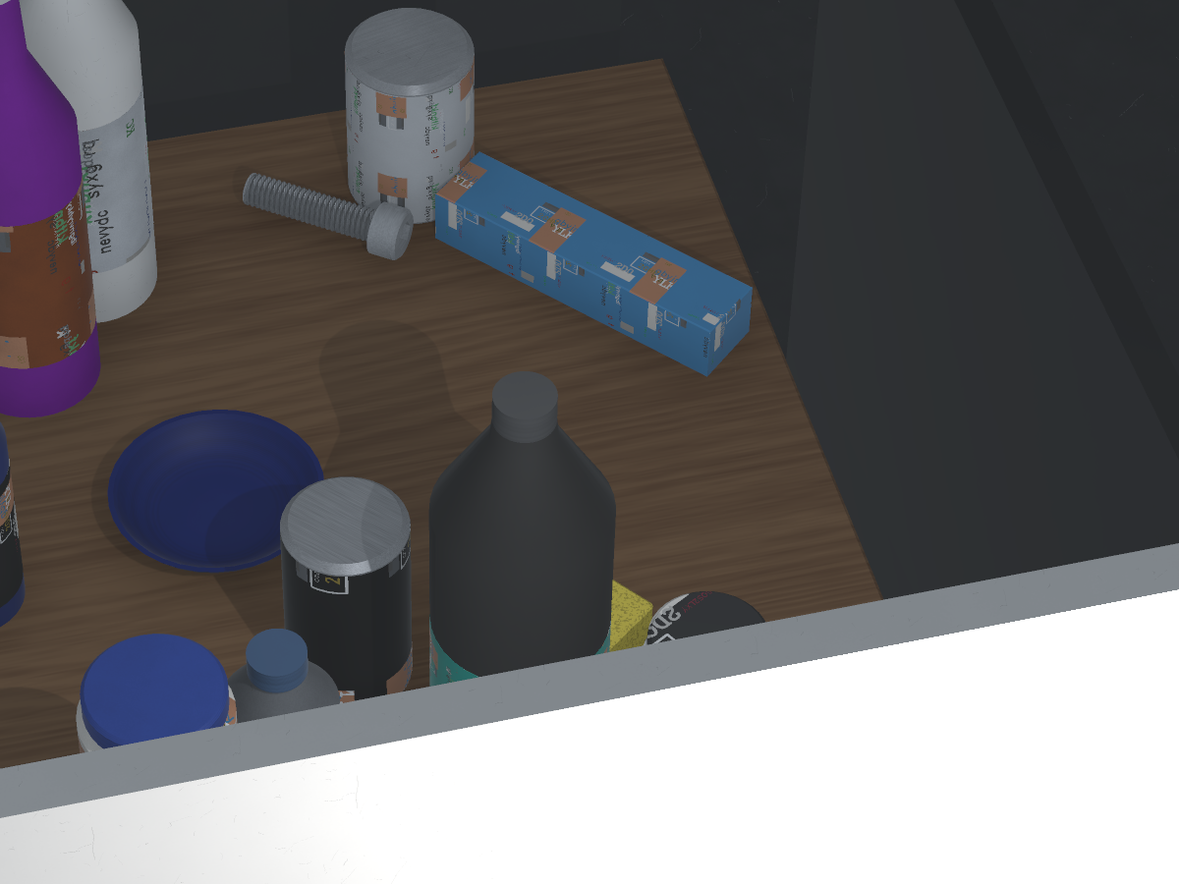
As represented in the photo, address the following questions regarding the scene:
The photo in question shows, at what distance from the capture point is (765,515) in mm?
2148

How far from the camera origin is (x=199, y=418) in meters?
2.157

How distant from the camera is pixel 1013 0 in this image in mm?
3395

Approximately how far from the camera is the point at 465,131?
7.403 feet

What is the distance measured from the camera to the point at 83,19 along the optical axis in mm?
2081

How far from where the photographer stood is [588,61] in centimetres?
255.8

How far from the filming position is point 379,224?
7.385ft

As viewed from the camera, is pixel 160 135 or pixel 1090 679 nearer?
pixel 1090 679

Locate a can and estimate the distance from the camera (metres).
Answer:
(350, 583), 1.962 metres

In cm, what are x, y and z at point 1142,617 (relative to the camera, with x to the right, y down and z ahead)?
(19.3, 6.1, 136.4)

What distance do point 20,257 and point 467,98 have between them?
29.6 cm

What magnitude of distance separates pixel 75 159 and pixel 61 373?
0.145 m

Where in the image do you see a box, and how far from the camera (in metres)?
(593,263), 2.221 metres

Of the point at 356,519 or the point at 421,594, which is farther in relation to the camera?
the point at 421,594

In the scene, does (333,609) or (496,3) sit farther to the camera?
(496,3)

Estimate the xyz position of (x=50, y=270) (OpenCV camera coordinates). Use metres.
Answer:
(-0.290, -0.092, 2.104)

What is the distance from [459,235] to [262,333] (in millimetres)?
131

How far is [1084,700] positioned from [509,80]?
1.227m

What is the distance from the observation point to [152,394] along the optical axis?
219.6cm
